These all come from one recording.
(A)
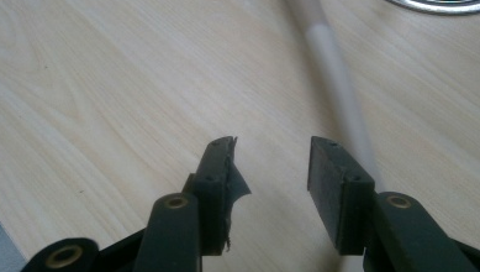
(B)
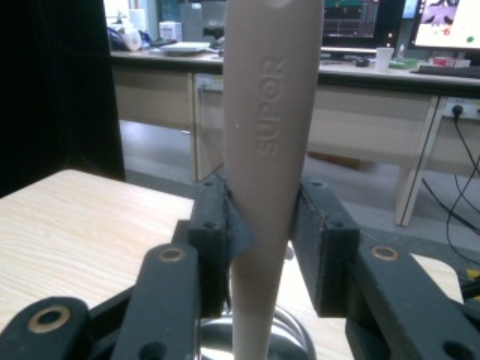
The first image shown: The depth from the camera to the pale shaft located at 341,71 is 17.4 centimeters.
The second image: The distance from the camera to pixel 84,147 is 154.8 centimeters.
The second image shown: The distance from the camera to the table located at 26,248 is 49.6 centimeters.
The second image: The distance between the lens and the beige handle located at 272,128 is 8.5 centimeters.
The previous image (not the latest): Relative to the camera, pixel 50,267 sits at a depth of 5.1 centimeters.
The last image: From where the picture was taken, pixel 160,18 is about 326.1 centimeters away.
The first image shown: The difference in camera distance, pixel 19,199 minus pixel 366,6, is -3.5 centimeters.
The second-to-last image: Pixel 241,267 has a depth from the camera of 13.8 centimeters.
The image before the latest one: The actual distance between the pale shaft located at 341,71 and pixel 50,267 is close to 17.4 centimeters.
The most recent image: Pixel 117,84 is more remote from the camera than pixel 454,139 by 55.4 centimeters.
